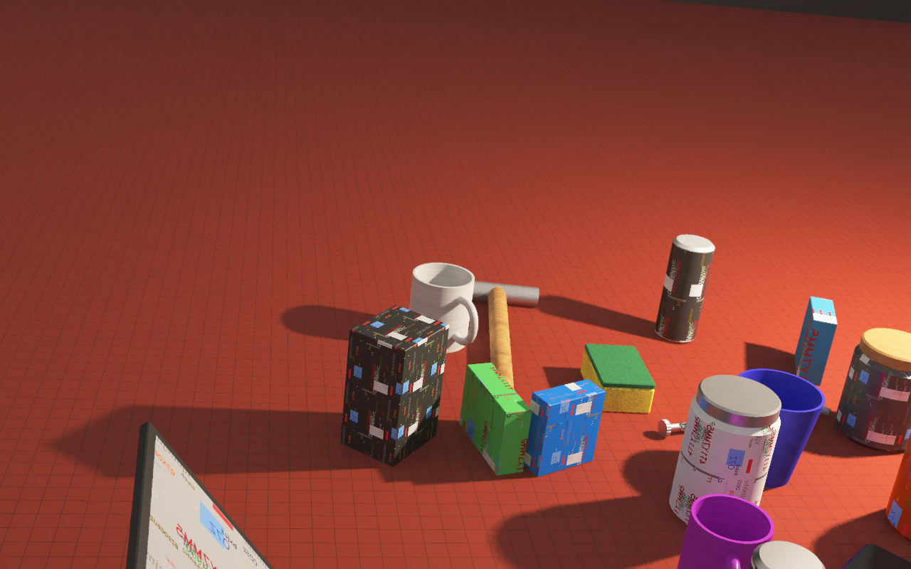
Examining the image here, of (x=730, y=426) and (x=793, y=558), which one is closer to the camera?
(x=793, y=558)

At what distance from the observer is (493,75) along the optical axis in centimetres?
272.7

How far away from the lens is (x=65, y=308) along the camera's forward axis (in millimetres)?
1329

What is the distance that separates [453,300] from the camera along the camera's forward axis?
1.306 meters

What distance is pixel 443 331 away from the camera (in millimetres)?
1099

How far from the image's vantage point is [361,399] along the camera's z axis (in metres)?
1.090

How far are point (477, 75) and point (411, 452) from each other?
5.686 feet

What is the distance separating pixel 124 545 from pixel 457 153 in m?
1.270

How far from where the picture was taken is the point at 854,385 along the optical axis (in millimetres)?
1228

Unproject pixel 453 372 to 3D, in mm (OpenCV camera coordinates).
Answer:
(-3, 102, 1290)

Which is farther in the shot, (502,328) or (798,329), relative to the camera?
(798,329)

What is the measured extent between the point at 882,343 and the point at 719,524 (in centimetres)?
37.5

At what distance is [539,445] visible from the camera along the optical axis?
109.7 cm

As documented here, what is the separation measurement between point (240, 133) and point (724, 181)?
920mm

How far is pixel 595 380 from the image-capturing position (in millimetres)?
1256

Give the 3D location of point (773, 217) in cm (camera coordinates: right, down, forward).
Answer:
(55.9, -11.7, 194.6)

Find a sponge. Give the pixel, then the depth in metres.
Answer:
(619, 377), 1.242 metres

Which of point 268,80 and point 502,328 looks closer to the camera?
point 502,328
